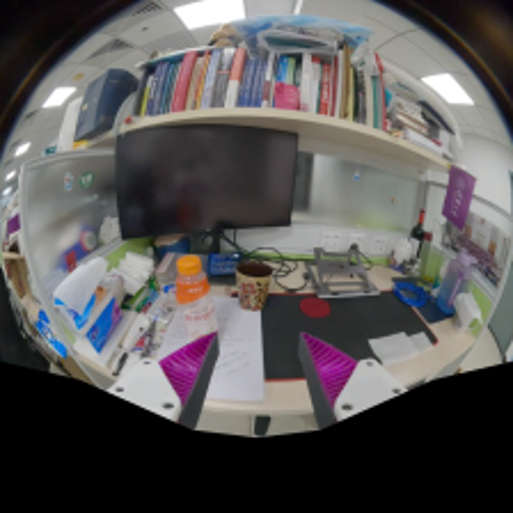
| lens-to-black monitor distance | 512 mm. |
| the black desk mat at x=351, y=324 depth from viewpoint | 450 mm. |
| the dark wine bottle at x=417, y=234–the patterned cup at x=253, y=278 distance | 751 mm. |
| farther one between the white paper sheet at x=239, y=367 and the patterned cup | The patterned cup. |
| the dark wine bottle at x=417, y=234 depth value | 653 mm. |
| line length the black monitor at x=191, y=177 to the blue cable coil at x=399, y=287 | 789 mm. |
